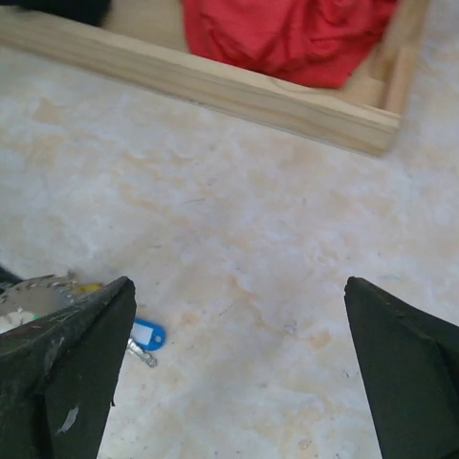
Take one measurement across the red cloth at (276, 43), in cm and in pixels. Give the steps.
Actual span ≈ 19.7 cm
Edge pixels: (188, 43), (373, 43)
Span in pixels = 373 - 188 = 185 px
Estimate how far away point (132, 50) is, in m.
0.35
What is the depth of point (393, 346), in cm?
9.9
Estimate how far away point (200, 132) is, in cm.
38.0
